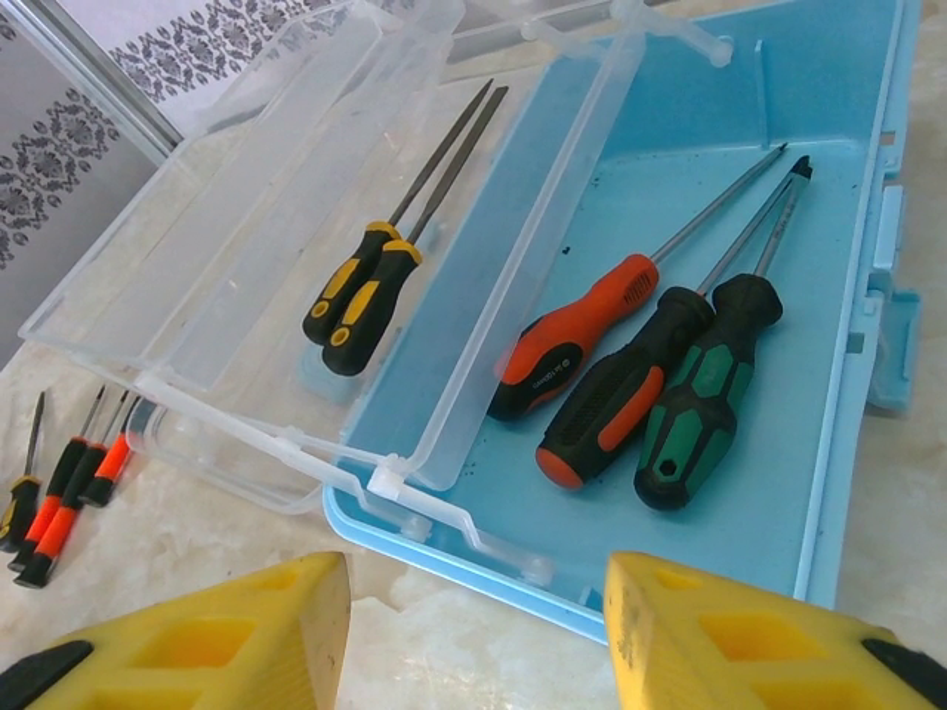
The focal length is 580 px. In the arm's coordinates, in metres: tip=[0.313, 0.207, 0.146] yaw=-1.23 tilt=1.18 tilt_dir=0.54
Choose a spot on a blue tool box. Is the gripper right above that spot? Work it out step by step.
Blue tool box: pixel (844, 444)
Where the gripper would land: (654, 702)
Offset right in the image ≈ 0.070 m
Offset up in the image ≈ 0.041 m
Image right, in the arm's axes = (cos(yaw), sin(yaw)) = (cos(-1.23), sin(-1.23)) = (0.334, -0.942)
Image up, in the arm's axes = (-sin(yaw), cos(yaw)) = (0.942, 0.334)
Move = offset right * image right + offset up * image up = 0.070 * (0.334, -0.942) + 0.041 * (0.942, 0.334) = (0.062, -0.052) m
Target = tip + move = (0.313, 0.207) + (0.062, -0.052) = (0.375, 0.155) m
Length of the move = sqrt(0.062^2 + (-0.052)^2) = 0.081 m
Lined up (within 0.02 m)? 0.081 >= 0.02, so no
